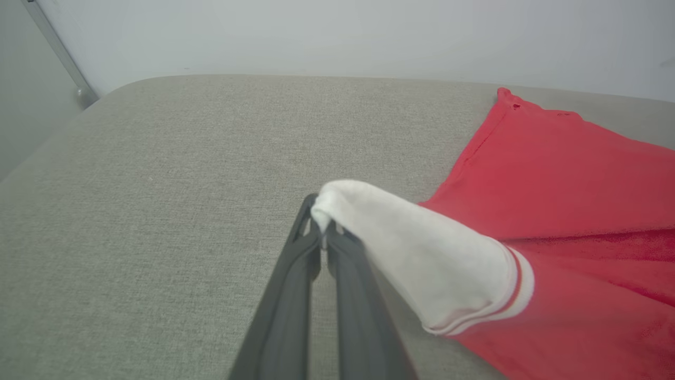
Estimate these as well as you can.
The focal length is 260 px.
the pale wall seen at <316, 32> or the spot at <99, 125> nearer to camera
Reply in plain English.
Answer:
Going with the spot at <99, 125>.
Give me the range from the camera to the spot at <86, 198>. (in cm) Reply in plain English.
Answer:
Roughly 22.9 cm.
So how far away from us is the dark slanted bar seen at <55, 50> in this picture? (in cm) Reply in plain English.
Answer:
Depth: 56.1 cm.
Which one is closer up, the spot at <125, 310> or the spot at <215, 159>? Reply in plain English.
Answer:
The spot at <125, 310> is closer.
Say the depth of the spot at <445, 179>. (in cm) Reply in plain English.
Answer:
Around 24.7 cm.
